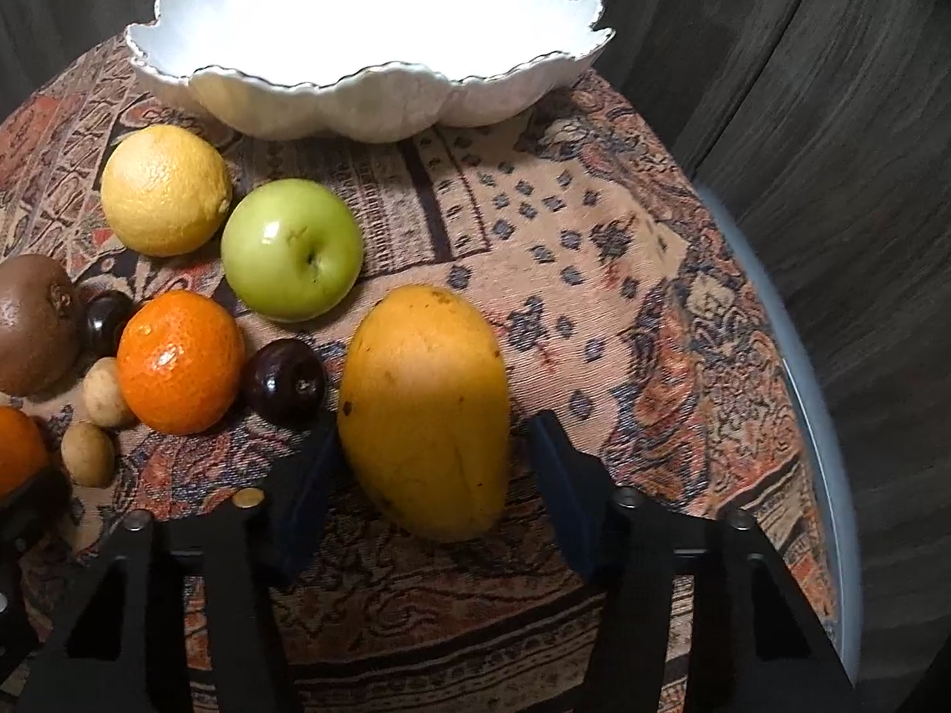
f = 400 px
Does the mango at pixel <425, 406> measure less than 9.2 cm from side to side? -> Yes.
